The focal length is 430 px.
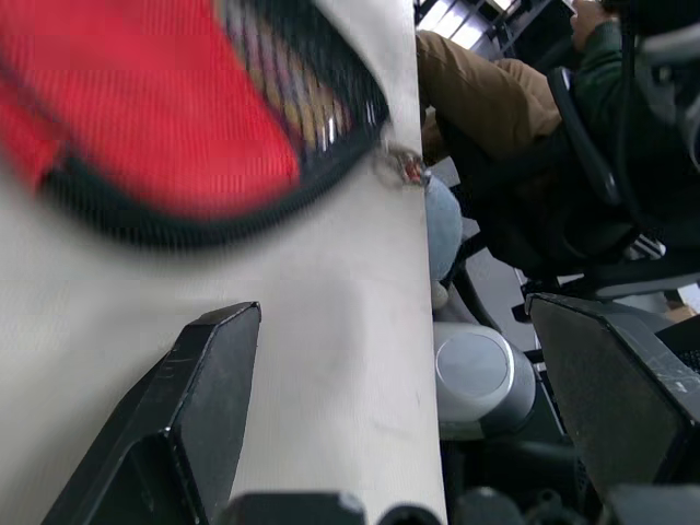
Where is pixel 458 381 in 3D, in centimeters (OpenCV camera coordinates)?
(8.9, 9.4, 34.9)

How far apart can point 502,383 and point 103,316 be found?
1.016ft

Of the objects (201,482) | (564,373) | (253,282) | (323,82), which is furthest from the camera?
(323,82)

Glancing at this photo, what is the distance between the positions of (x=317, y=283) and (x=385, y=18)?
0.686 feet

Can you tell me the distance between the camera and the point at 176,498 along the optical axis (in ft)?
0.200

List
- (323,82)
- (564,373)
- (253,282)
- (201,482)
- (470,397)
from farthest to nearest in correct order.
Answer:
(470,397), (323,82), (253,282), (564,373), (201,482)

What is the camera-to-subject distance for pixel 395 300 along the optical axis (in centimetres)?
15.8

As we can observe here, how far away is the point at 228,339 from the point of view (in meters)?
0.080

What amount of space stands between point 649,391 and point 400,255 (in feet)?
0.374

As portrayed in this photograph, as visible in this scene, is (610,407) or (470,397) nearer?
(610,407)

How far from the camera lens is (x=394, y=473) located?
0.121m

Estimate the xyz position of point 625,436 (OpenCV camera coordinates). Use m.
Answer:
(0.044, 0.027, 0.068)

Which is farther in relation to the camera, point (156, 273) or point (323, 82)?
point (323, 82)

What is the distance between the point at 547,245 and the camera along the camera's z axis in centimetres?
80.2

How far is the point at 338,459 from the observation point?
4.48 inches

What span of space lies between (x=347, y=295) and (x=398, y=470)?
0.055m

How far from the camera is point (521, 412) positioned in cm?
33.0

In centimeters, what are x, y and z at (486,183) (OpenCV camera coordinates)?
(26.6, -16.2, 83.4)

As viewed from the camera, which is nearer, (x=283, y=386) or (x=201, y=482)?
(x=201, y=482)

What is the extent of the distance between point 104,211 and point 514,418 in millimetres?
324

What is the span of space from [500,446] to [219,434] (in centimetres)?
30.8

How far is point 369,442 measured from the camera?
0.400 ft

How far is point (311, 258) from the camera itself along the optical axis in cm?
13.9
